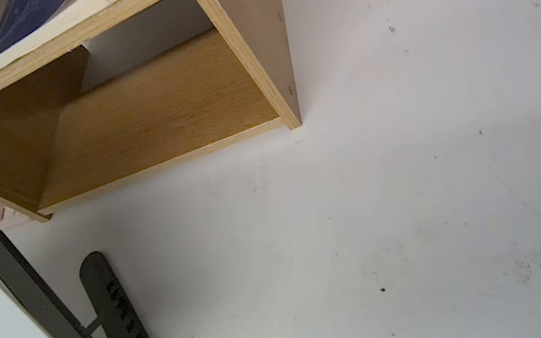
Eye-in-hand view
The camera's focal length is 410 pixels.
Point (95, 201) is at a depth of 0.44 m.
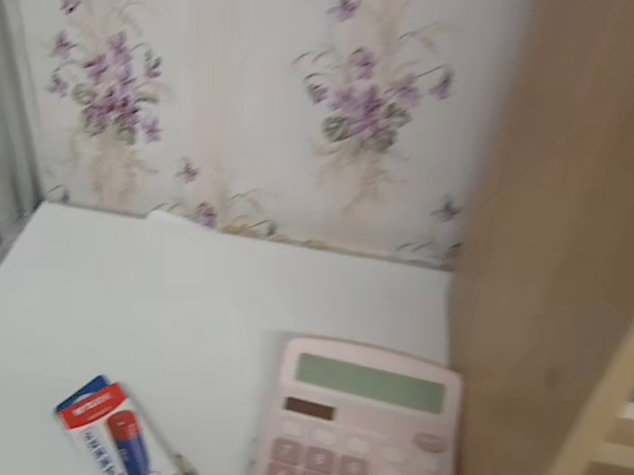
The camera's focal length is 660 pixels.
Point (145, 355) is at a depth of 0.50 m.
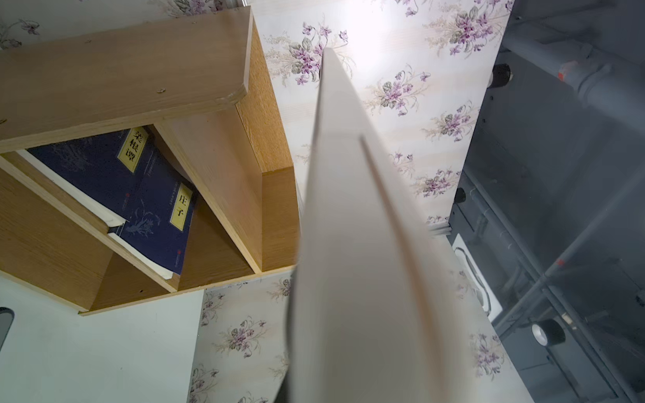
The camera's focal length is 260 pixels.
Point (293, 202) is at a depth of 0.57 m.
